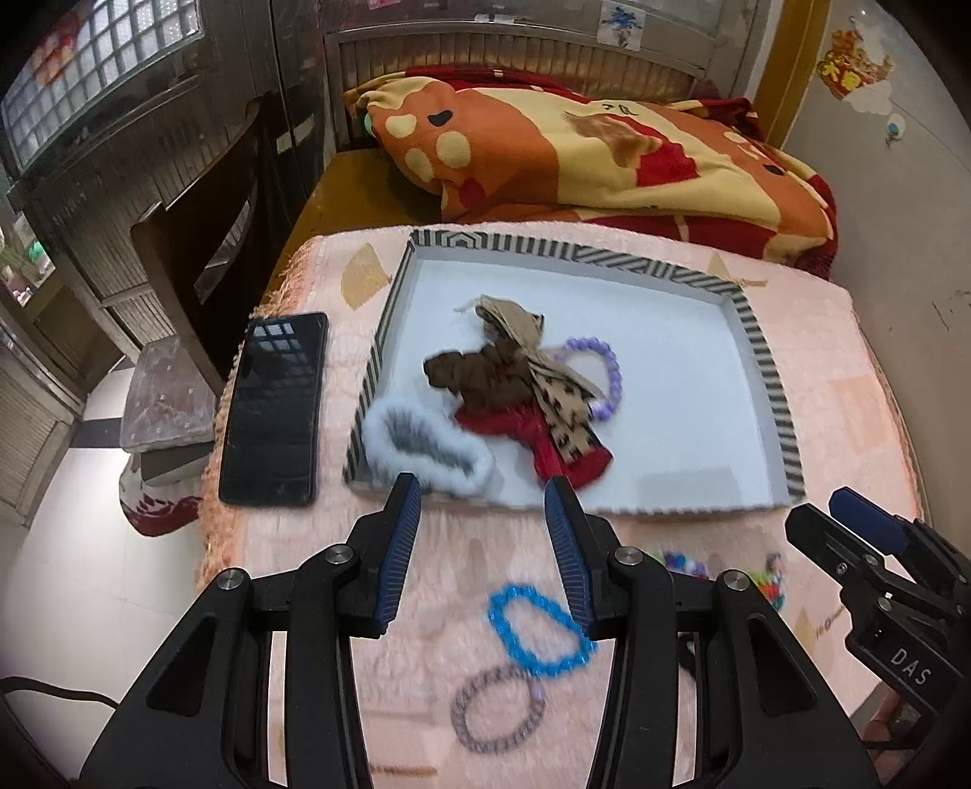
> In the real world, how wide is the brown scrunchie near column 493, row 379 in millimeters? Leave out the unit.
37
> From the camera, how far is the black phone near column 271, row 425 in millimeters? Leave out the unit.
236
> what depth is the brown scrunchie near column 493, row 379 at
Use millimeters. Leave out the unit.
229
